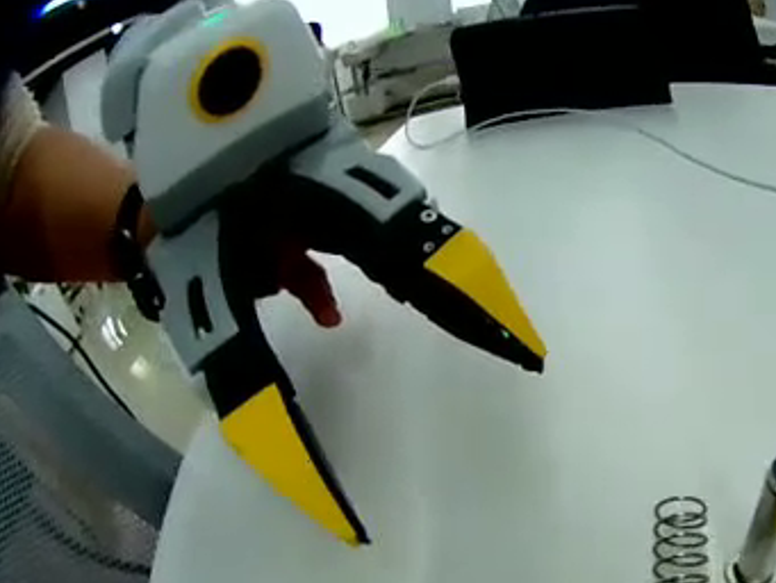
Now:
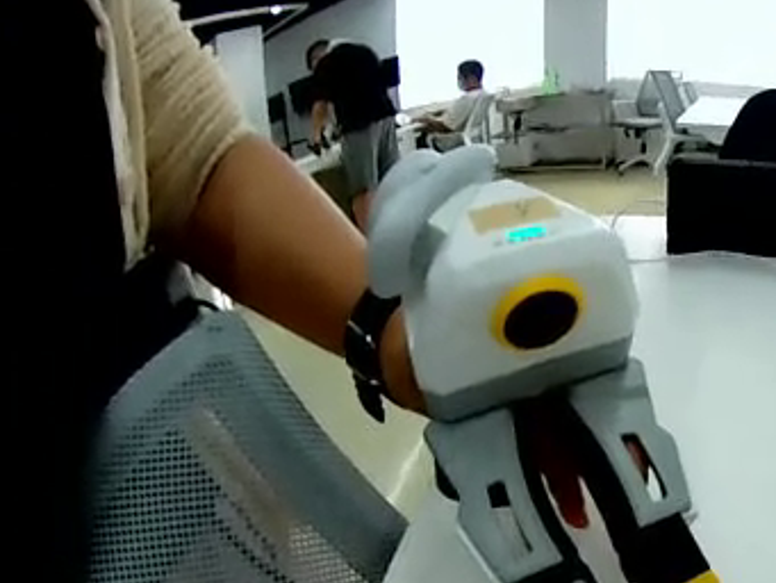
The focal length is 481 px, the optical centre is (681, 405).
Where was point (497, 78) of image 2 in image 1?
[339, 34]
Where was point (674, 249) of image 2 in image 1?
[473, 120]
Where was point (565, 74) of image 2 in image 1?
[409, 15]
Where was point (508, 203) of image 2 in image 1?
moved
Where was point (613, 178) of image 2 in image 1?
hidden
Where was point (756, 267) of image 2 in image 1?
[561, 121]
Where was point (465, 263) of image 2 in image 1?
moved
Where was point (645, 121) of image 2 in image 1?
hidden
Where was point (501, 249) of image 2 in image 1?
moved
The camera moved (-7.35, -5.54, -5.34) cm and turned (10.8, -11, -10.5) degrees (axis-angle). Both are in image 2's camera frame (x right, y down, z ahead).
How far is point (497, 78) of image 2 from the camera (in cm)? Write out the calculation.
Match in image 1: (339, 34)
Lens distortion: too large to triangulate
Estimated depth: about 352.4 cm
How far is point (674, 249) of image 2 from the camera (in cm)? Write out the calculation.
Match in image 1: (473, 120)
Lens distortion: too large to triangulate
Estimated depth: about 53.8 cm
